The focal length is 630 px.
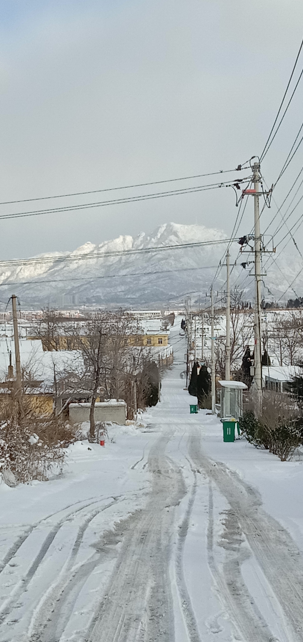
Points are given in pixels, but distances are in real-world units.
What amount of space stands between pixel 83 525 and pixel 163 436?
2231 cm

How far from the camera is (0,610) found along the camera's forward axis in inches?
216

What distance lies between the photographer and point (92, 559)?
721 centimetres

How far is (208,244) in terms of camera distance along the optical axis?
34395 mm

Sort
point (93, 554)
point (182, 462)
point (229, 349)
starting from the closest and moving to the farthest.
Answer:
point (93, 554) < point (182, 462) < point (229, 349)

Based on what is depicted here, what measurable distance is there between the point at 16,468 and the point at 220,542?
21.6 feet

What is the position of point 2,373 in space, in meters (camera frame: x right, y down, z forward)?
(-9.16, 3.22, 39.28)

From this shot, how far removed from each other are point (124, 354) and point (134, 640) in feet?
137

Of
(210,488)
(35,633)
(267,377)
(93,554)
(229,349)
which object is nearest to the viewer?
(35,633)

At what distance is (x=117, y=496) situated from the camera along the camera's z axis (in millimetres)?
12040

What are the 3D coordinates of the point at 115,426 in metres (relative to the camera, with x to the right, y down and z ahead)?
(-1.90, 5.56, 33.27)

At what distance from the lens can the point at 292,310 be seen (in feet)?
176

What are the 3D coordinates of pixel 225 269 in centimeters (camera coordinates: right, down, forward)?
(554, -381, 4696)

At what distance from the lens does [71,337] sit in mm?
47988

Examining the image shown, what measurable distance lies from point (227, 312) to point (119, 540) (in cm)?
3405

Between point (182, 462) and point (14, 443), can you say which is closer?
point (14, 443)

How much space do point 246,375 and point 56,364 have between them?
2320cm

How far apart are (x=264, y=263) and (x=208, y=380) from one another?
3944 centimetres

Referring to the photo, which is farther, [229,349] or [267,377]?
[267,377]

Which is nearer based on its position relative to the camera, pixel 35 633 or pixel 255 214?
pixel 35 633

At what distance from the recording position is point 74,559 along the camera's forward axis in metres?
7.16

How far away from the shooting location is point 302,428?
69.6 ft

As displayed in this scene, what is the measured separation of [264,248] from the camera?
2850cm
